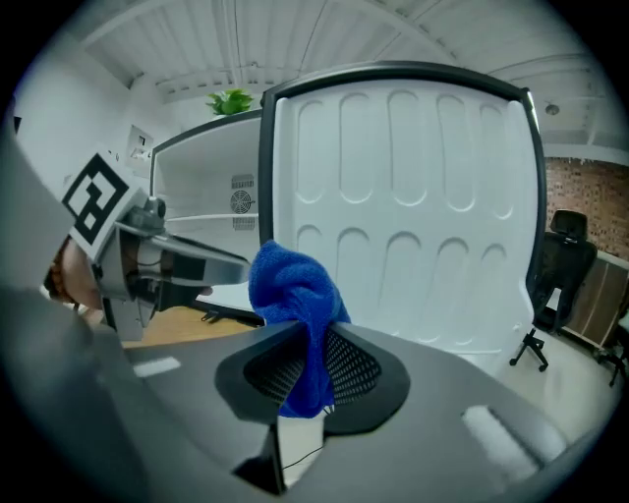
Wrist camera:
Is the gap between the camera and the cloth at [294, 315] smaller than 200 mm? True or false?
True.
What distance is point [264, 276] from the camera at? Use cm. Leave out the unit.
10.3
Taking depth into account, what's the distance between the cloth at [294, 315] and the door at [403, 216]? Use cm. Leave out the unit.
15.2
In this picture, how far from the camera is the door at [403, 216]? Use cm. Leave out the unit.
15.4
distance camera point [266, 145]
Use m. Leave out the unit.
0.185
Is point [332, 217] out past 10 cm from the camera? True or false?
True.
